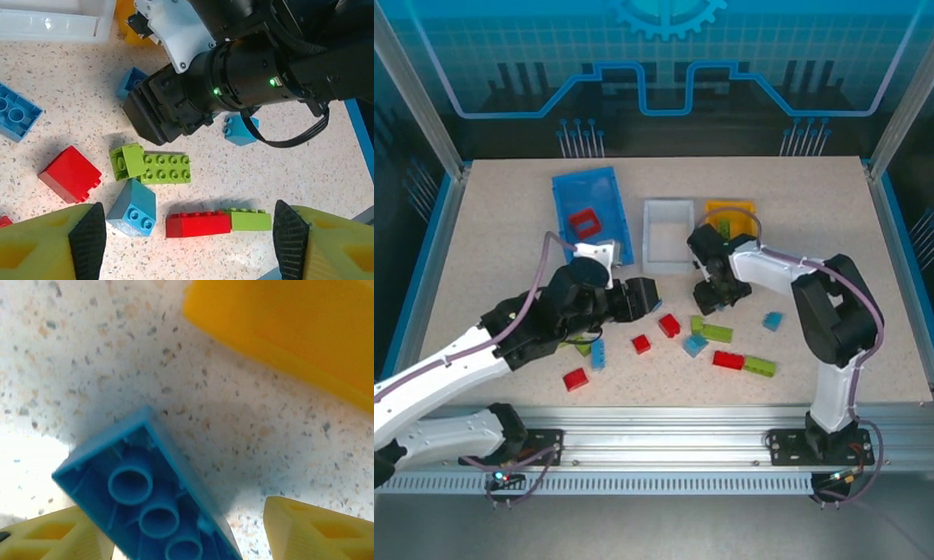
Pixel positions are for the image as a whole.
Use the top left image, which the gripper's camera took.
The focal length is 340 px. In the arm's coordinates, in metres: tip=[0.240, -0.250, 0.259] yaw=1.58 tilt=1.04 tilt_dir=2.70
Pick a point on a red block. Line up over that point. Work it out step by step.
Red block: pixel (69, 172)
Where the gripper would land: (12, 237)
Offset right in the image ≈ 0.030 m
Offset up in the image ≈ 0.052 m
Image right, in the arm's axes = (cos(yaw), sin(yaw)) = (cos(1.58), sin(1.58)) = (-0.009, 1.000)
Image up, in the arm's axes = (-sin(yaw), cos(yaw)) = (-1.000, -0.009)
Move = offset right × image right + offset up × image up = 0.030 × (-0.009, 1.000) + 0.052 × (-1.000, -0.009) = (-0.052, 0.030) m
Goal = tip + move = (0.240, -0.250) + (-0.052, 0.030) = (0.188, -0.220) m
Length of the move = √((-0.052)² + 0.030²) = 0.060 m
Lined up already (within 0.02 m)? 0.060 ≥ 0.02, so no
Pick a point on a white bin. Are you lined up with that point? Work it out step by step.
White bin: pixel (38, 25)
Where the gripper would land: (12, 237)
Offset right in the image ≈ -0.021 m, ignoring height (the point only appears right of the landing spot because of the viewpoint)
Offset up in the image ≈ 0.176 m
Image right, in the arm's axes = (cos(yaw), sin(yaw)) = (cos(1.58), sin(1.58)) = (-0.009, 1.000)
Image up, in the arm's axes = (-sin(yaw), cos(yaw)) = (-1.000, -0.009)
Move = offset right × image right + offset up × image up = -0.021 × (-0.009, 1.000) + 0.176 × (-1.000, -0.009) = (-0.176, -0.023) m
Goal = tip + move = (0.240, -0.250) + (-0.176, -0.023) = (0.064, -0.273) m
Length of the move = √((-0.176)² + (-0.023)²) = 0.177 m
Lined up (within 0.02 m)? 0.177 ≥ 0.02, so no
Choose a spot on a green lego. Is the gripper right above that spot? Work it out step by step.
Green lego: pixel (155, 165)
Where the gripper would land: (12, 237)
Offset right in the image ≈ 0.126 m
Offset up in the image ≈ 0.076 m
Image right, in the arm's axes = (cos(yaw), sin(yaw)) = (cos(1.58), sin(1.58)) = (-0.009, 1.000)
Image up, in the arm's axes = (-sin(yaw), cos(yaw)) = (-1.000, -0.009)
Move = offset right × image right + offset up × image up = 0.126 × (-0.009, 1.000) + 0.076 × (-1.000, -0.009) = (-0.077, 0.125) m
Goal = tip + move = (0.240, -0.250) + (-0.077, 0.125) = (0.163, -0.125) m
Length of the move = √((-0.077)² + 0.125²) = 0.147 m
Lined up (within 0.02 m)? 0.147 ≥ 0.02, so no
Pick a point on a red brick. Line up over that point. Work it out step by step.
Red brick: pixel (199, 223)
Where the gripper would land: (12, 237)
Offset right in the image ≈ 0.169 m
Offset up in the image ≈ 0.017 m
Image right, in the arm's axes = (cos(yaw), sin(yaw)) = (cos(1.58), sin(1.58)) = (-0.009, 1.000)
Image up, in the arm's axes = (-sin(yaw), cos(yaw)) = (-1.000, -0.009)
Move = offset right × image right + offset up × image up = 0.169 × (-0.009, 1.000) + 0.017 × (-1.000, -0.009) = (-0.019, 0.169) m
Goal = tip + move = (0.240, -0.250) + (-0.019, 0.169) = (0.221, -0.081) m
Length of the move = √((-0.019)² + 0.169²) = 0.170 m
Lined up already (within 0.02 m)? 0.170 ≥ 0.02, so no
